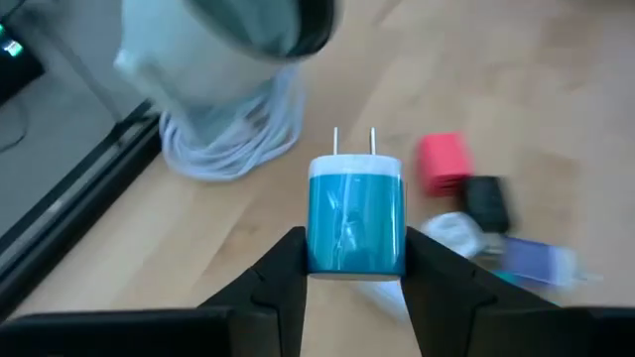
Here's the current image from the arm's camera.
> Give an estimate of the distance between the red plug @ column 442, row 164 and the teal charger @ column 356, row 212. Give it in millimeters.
approx. 169 millimeters
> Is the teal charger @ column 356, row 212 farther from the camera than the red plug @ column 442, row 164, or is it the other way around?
the red plug
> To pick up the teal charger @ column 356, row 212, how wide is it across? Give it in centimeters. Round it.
approx. 3 centimeters
